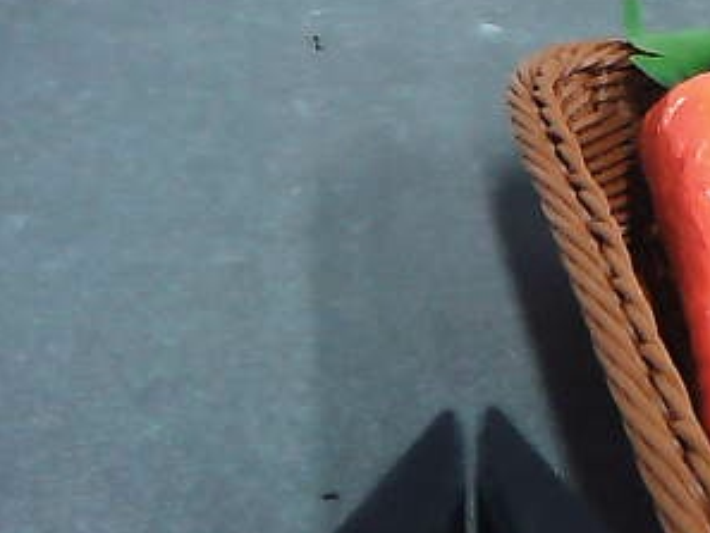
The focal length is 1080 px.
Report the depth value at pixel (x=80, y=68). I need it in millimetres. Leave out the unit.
455

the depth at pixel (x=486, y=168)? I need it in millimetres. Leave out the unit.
394

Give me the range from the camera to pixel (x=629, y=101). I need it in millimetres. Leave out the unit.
325

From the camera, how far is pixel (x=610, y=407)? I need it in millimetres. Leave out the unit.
295

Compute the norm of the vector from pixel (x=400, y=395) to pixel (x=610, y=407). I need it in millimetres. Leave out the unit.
58

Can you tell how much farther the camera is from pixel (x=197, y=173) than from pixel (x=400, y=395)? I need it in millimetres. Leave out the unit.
90

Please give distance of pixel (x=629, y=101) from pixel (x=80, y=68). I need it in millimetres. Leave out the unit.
237

